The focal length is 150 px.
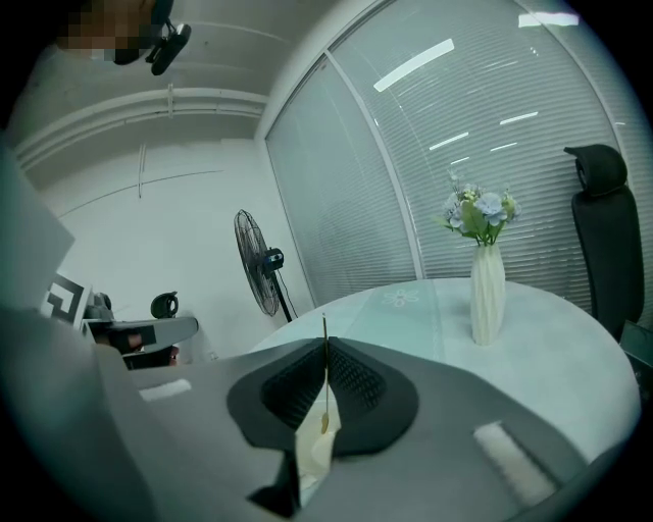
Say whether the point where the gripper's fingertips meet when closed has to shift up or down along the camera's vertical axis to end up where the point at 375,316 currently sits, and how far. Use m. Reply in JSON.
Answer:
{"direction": "down", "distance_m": 0.146}

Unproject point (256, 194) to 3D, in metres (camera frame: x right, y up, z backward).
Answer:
(-0.788, 0.735, -1.562)

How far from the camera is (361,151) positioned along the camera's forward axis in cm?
75.6

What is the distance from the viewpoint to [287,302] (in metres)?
1.50

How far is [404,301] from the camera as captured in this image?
54.5 centimetres

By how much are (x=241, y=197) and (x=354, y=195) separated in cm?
126.0

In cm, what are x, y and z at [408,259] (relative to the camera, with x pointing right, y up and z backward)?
(42.9, 0.2, -75.9)

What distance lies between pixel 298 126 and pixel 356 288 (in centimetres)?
138.2

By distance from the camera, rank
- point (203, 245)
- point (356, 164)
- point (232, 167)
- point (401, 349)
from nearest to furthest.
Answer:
point (401, 349) → point (356, 164) → point (203, 245) → point (232, 167)

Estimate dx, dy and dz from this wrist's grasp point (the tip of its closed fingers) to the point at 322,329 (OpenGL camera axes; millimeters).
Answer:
(-8, -196, -416)

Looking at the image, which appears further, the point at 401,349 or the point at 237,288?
the point at 237,288

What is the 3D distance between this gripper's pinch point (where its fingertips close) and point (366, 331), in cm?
39.3

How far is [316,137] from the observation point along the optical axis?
0.94 metres

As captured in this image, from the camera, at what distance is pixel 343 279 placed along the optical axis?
3.887ft

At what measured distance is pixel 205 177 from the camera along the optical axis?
125.5cm

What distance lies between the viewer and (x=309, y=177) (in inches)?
44.15

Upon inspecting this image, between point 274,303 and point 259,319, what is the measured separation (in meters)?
0.50

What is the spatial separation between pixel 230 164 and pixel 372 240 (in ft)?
5.75

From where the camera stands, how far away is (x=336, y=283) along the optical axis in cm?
126.3

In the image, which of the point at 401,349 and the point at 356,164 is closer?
the point at 401,349

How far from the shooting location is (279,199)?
1.51 metres

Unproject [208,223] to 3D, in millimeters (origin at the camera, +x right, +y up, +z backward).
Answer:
(-1143, 349, -1257)

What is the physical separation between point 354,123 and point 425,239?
761 millimetres

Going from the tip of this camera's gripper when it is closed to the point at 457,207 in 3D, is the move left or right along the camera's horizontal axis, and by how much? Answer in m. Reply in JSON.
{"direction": "right", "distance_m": 0.243}

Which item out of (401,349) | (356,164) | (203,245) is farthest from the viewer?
(203,245)

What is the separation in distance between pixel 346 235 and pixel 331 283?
48.1 cm

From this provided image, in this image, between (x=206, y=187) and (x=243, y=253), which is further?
(x=206, y=187)
